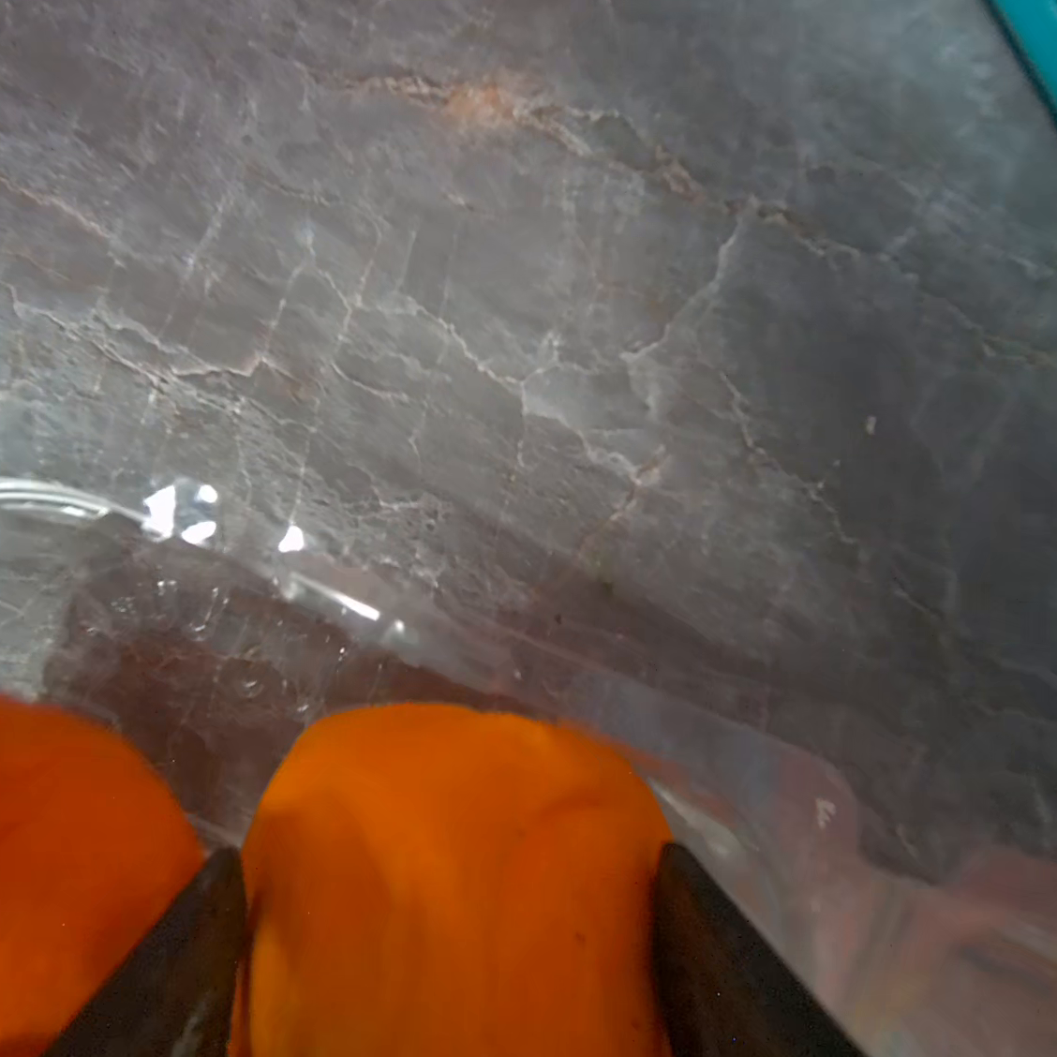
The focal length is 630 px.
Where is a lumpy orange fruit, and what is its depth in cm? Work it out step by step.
Position in the image: (479, 846)
Edge pixels: (251, 905), (650, 905)
Size in the image = 650 - 251 = 399 px
True size: about 5.4 cm
Distance = focal length * true size / size in the image = 630 * 5.4 / 399 = 8.5 cm
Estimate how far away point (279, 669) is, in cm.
13.9
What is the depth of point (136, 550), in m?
0.140
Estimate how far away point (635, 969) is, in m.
0.081
